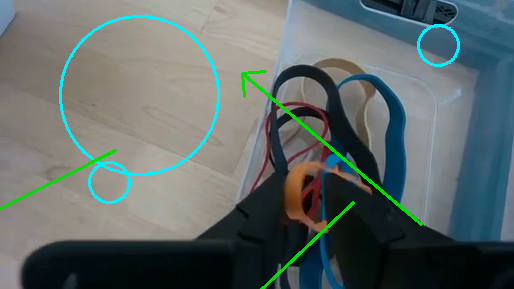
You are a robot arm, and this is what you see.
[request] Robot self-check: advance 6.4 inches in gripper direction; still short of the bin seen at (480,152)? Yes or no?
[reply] No.
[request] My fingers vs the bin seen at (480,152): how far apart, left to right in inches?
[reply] 5.4 inches right.
